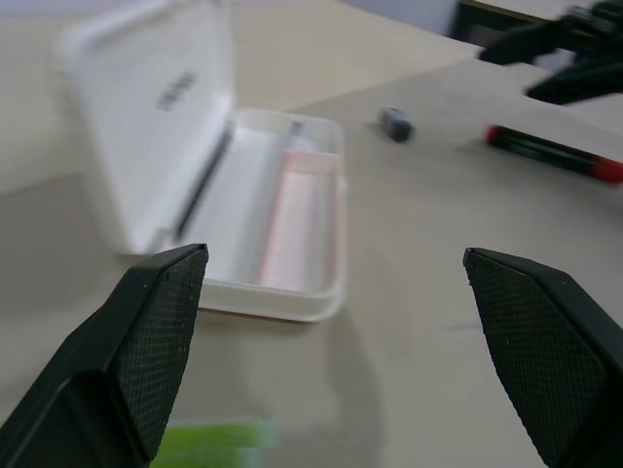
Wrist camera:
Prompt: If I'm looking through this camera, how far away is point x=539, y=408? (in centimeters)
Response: 7.0 centimeters

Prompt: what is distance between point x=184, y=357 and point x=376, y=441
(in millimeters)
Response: 98 millimeters

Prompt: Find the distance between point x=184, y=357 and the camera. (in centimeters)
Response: 8.6 centimeters

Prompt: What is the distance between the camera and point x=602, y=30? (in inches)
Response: 11.5 inches

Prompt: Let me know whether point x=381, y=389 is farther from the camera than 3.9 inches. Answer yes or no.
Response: yes

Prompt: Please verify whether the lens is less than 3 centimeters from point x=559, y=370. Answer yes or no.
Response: no

